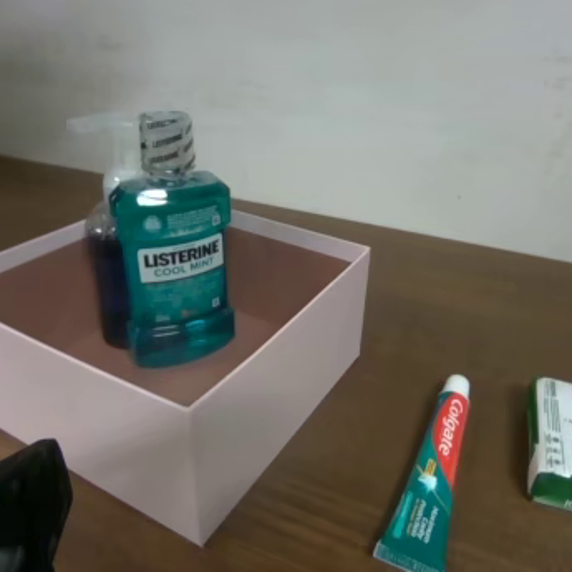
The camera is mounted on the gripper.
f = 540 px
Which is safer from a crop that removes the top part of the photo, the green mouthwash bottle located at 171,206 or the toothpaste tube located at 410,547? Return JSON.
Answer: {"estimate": "the toothpaste tube"}
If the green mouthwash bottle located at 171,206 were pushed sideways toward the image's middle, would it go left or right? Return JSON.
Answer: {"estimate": "right"}
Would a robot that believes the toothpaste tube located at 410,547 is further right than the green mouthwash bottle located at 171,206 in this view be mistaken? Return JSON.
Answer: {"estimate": "no"}
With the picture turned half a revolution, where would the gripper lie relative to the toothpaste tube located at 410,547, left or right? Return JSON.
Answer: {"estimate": "right"}
